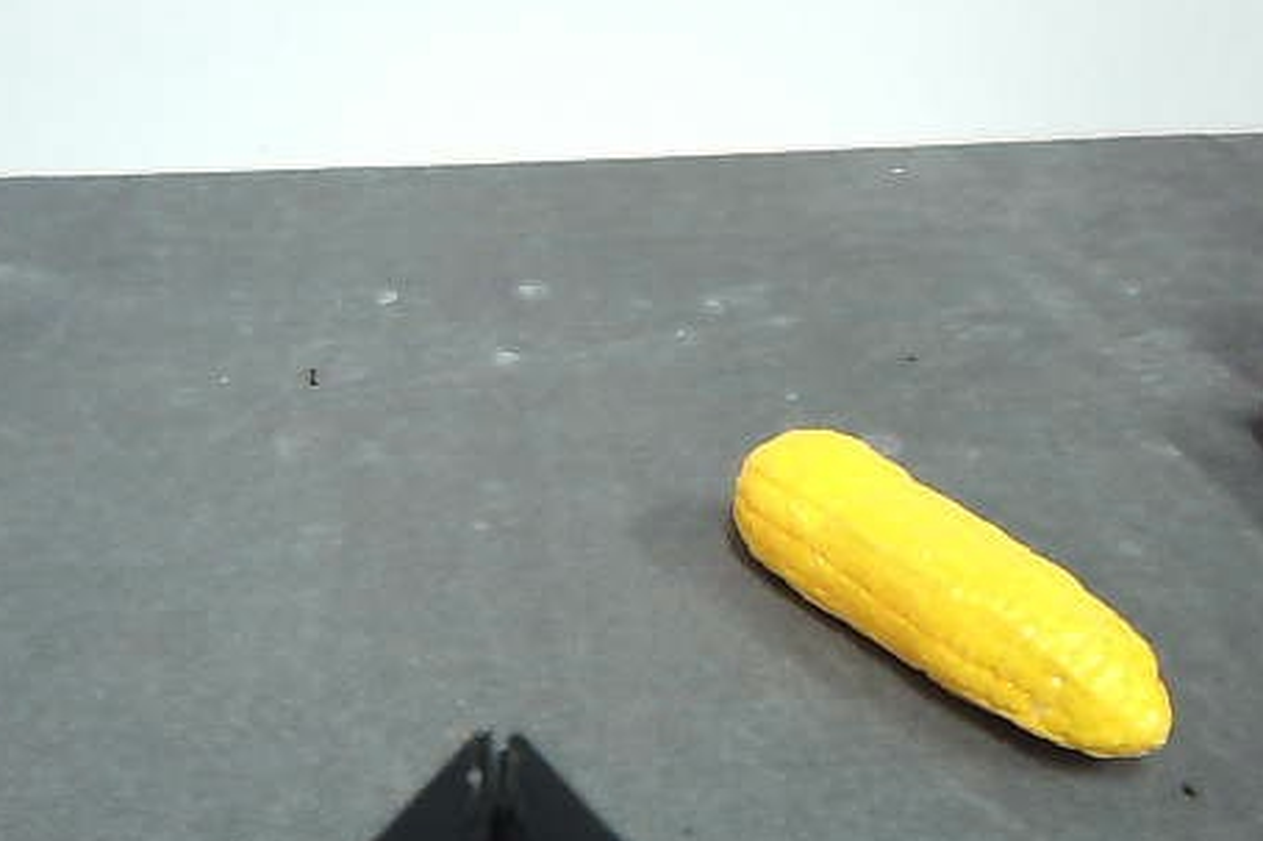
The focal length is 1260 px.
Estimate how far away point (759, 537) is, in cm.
35.8
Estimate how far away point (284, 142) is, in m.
0.72
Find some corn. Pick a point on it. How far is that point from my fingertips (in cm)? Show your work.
Where the fingertips would meet: pixel (494, 778), depth ≈ 13.3 cm
Corn: pixel (947, 592), depth ≈ 30.9 cm
Forward = object depth - fingertip depth = 30.9 - 13.3 = 17.6 cm
Right of the fingertips ≈ 11.1 cm
Down from the fingertips ≈ -1.0 cm
Total distance = √(forward² + right² + down²) = √(17.6² + 11.1² + (-1.0)²) = 20.8 cm
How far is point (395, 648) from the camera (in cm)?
34.5
